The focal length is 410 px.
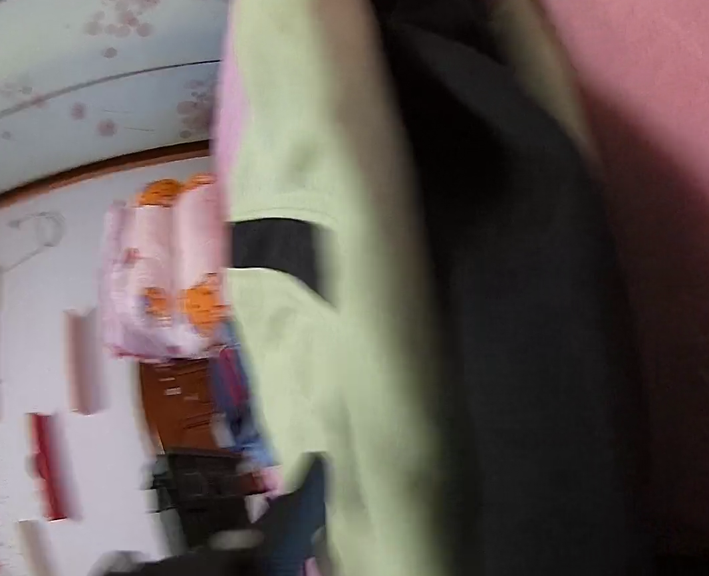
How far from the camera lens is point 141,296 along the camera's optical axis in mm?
1298

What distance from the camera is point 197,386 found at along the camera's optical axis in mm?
1655

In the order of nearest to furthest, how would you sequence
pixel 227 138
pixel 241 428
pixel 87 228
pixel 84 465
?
pixel 241 428 → pixel 227 138 → pixel 84 465 → pixel 87 228

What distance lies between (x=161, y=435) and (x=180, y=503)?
158.4cm

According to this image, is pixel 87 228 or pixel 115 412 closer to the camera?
pixel 115 412

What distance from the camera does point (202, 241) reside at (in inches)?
53.55

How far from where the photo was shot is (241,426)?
2.167 feet

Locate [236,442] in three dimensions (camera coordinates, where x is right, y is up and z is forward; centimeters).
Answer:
(-23.2, -28.0, 71.1)

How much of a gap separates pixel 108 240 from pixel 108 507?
3.864 feet

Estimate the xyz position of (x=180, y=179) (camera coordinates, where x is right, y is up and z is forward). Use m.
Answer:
(-1.071, 0.684, 2.281)

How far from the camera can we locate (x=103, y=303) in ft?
4.473

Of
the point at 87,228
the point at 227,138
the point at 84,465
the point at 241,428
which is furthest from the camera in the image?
the point at 87,228

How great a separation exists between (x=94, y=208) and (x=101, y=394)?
112.2cm

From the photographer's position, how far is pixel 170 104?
1981mm

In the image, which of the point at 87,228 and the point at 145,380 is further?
the point at 87,228

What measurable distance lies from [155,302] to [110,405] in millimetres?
744

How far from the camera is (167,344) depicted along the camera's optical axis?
153.3cm

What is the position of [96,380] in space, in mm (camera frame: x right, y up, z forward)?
(-1288, -384, 1676)

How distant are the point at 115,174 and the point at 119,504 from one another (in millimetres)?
1886

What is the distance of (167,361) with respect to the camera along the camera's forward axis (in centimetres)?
164.7

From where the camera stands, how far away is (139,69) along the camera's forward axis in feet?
5.426

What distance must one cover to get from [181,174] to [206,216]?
1.131 metres
